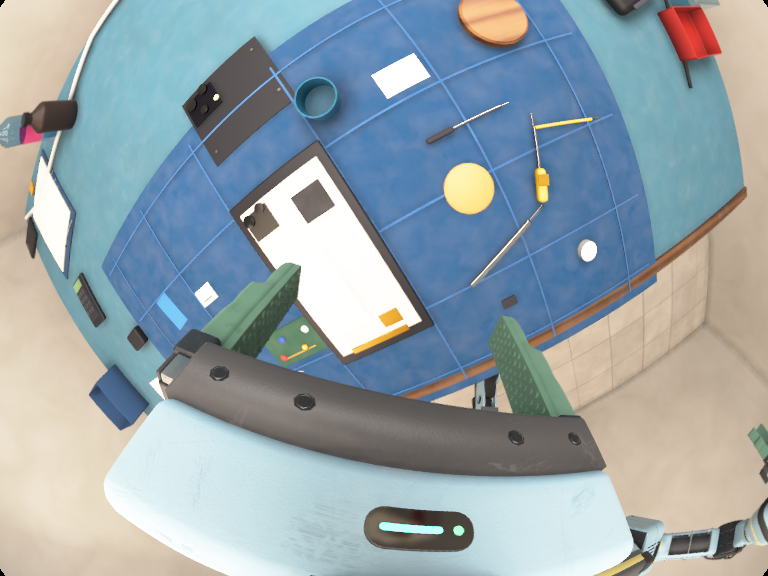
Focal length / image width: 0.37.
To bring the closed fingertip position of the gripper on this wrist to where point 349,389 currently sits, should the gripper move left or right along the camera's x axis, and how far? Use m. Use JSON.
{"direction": "left", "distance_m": 0.017}

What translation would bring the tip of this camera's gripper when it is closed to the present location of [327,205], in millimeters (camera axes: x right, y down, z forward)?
(-102, -147, 303)

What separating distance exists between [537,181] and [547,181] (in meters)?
0.018

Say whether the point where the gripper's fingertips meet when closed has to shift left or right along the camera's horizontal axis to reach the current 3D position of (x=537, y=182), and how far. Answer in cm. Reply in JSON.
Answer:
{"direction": "right", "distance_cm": 24.9}

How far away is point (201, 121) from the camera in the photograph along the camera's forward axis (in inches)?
15.78

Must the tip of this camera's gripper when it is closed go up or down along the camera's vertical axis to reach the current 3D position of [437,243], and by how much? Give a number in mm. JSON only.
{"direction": "up", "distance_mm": 87}

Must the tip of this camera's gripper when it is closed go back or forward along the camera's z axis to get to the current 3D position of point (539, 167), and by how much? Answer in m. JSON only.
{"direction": "forward", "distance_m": 0.252}

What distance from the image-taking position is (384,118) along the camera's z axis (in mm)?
403

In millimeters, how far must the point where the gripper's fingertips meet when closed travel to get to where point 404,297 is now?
371

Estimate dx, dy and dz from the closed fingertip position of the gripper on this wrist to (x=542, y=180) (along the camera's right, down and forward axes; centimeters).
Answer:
(25.4, -18.8, 25.0)

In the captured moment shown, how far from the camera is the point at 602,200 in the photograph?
41.9 centimetres

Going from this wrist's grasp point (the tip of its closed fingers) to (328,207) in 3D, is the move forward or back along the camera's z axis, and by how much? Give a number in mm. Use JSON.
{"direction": "forward", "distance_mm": 305}

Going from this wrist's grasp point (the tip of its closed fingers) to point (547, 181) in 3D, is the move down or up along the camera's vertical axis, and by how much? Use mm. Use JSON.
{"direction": "up", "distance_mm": 187}

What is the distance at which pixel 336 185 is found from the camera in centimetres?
44.7

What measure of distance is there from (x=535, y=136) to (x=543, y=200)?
11.0 cm

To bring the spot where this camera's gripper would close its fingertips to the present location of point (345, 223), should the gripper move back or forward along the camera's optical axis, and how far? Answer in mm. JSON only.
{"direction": "forward", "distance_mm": 319}

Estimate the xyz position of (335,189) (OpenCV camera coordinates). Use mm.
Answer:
(-80, -162, 447)

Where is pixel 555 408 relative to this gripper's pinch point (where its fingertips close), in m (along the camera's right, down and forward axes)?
(0.055, 0.035, -0.065)

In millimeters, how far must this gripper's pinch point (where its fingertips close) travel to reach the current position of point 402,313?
387
